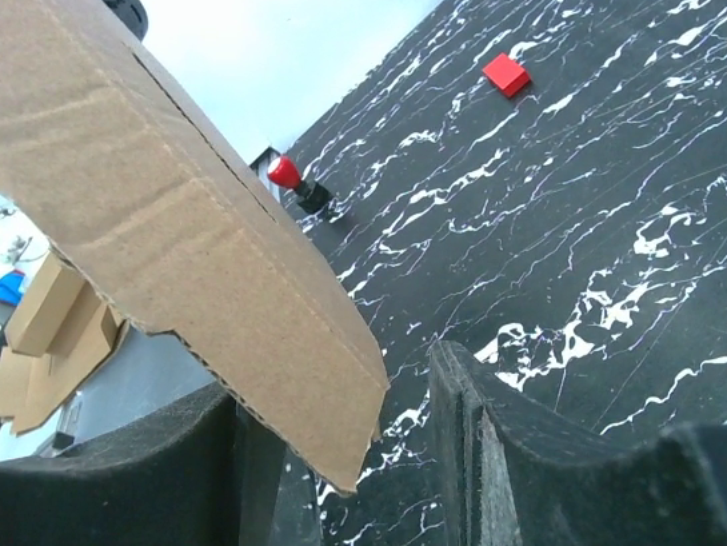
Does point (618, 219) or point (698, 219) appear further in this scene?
point (618, 219)

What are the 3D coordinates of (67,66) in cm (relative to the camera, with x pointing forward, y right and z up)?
(9.7, -5.3, 3.7)

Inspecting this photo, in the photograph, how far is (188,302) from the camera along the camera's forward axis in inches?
3.87

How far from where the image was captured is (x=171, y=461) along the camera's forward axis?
66 mm

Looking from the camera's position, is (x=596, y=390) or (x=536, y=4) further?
(x=536, y=4)

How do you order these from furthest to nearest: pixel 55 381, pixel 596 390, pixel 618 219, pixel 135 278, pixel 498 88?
pixel 55 381
pixel 498 88
pixel 618 219
pixel 596 390
pixel 135 278

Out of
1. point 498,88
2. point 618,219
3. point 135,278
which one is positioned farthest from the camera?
point 498,88

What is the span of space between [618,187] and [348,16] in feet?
1.842

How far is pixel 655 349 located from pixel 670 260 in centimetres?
6.2

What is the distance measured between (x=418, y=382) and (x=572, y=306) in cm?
13.5

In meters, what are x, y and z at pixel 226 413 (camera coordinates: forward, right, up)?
(0.092, -0.024, -0.025)

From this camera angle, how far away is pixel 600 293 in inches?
13.74

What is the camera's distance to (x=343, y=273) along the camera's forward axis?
0.574 m

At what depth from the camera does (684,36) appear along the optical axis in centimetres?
41.9

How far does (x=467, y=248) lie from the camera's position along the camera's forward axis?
0.461 m

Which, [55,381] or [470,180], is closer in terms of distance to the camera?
[470,180]

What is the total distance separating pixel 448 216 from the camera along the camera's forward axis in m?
0.502

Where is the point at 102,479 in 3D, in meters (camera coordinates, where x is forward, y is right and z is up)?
(0.047, -0.023, -0.019)

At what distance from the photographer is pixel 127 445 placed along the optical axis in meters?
0.074

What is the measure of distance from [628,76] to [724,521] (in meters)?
0.489

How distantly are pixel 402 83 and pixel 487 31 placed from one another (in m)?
0.132

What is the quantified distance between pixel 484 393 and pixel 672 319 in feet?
0.869

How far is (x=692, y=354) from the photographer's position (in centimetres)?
28.8
